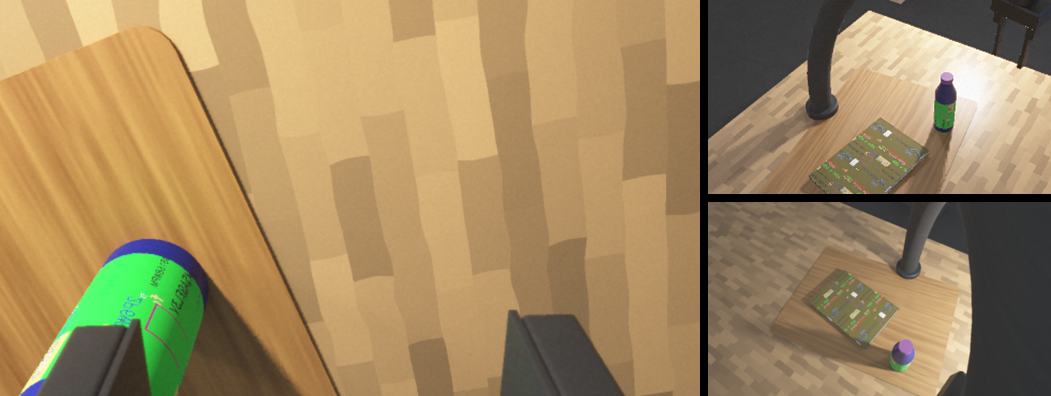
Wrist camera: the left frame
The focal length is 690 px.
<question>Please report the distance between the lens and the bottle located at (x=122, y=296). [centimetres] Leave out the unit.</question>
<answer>27.7</answer>
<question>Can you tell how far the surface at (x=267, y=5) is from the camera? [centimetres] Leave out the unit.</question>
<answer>28.6</answer>
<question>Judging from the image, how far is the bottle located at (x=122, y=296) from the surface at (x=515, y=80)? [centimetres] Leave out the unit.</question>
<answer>18.8</answer>
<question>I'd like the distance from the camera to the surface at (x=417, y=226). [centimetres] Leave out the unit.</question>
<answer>32.8</answer>
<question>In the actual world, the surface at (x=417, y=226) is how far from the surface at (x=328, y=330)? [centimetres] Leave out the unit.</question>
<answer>7.2</answer>
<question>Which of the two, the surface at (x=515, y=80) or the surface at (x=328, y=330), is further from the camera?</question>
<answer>surface at (x=328, y=330)</answer>
